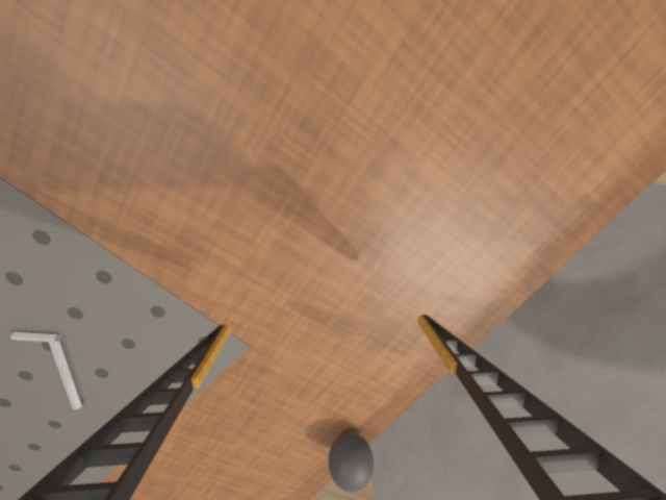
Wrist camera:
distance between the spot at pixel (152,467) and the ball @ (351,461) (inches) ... 8.2
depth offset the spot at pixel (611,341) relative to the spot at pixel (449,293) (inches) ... 4.5
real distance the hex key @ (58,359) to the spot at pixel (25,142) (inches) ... 6.3
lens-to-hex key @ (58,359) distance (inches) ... 7.5
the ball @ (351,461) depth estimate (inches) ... 8.4
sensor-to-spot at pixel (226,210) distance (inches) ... 6.4
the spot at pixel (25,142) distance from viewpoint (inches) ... 5.6
